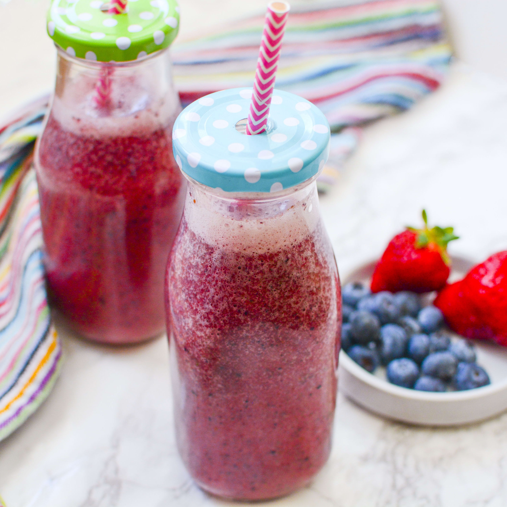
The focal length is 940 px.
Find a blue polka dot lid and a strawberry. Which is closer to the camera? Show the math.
Blue polka dot lid: pixel (250, 153), depth: about 30.5 cm
Strawberry: pixel (414, 261), depth: about 42.7 cm
Depths: 30.5 < 42.7
Closer: blue polka dot lid
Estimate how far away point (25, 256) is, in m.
0.45
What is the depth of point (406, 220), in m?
0.51
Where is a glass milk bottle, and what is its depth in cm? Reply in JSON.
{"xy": [254, 299], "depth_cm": 32.4}
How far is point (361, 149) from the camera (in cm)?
55.7
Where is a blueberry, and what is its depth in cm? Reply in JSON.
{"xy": [392, 342], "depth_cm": 41.4}
